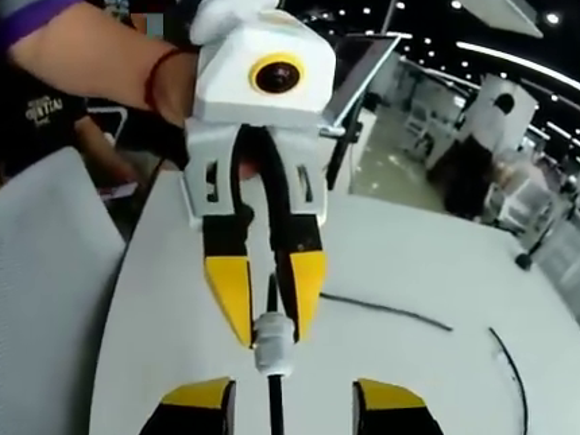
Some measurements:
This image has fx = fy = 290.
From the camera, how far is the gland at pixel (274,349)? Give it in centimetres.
around 12.8 cm

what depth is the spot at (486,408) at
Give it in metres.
around 0.268 m

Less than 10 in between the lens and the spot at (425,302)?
no

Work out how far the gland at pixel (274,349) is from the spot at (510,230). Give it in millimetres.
around 2946 mm

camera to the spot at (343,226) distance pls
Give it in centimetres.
around 54.5 cm

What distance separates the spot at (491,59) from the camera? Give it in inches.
around 143.7 in

